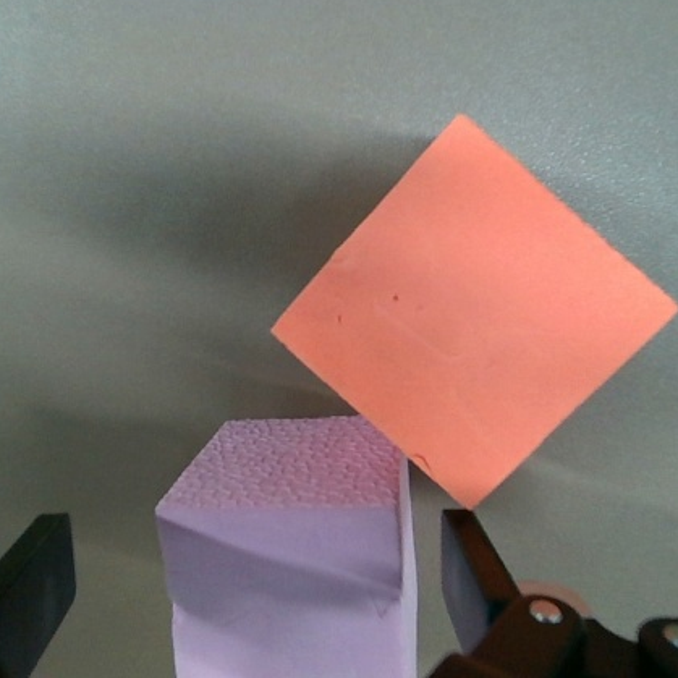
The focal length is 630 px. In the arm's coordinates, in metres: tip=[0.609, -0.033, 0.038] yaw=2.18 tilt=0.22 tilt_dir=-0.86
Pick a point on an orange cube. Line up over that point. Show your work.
Orange cube: at (474, 309)
Going straight down, the gripper lands at: (258, 520)
Offset right in the image ≈ 0.052 m
Offset up in the image ≈ 0.062 m
Image right, in the arm's axes = (cos(yaw), sin(yaw)) = (cos(2.18), sin(2.18)) = (-0.572, 0.820)
Image up, in the arm's axes = (-sin(yaw), cos(yaw)) = (-0.820, -0.572)
Move = offset right · image right + offset up · image up = 0.052 · (-0.572, 0.820) + 0.062 · (-0.820, -0.572) = (-0.081, 0.007) m
Goal = tip + move = (0.609, -0.033) + (-0.081, 0.007) = (0.528, -0.026) m
Distance to move = √((-0.081)² + 0.007²) = 0.081 m
Already lined up (within 0.02 m)? 0.081 ≥ 0.02, so no
